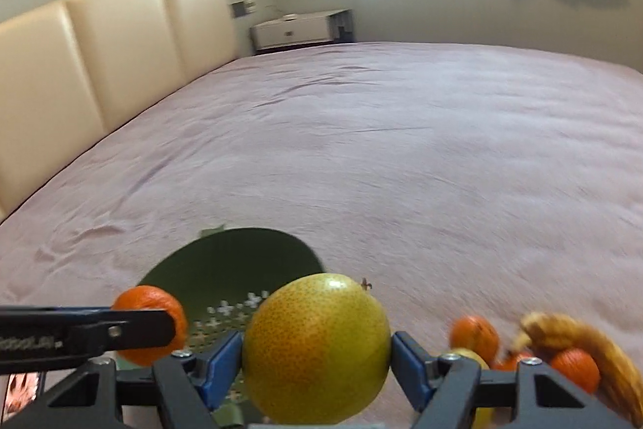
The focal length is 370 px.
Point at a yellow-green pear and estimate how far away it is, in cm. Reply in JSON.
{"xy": [317, 350], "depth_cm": 11.6}
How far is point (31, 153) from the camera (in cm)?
82.8
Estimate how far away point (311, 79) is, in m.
1.08
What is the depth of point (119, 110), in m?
1.12
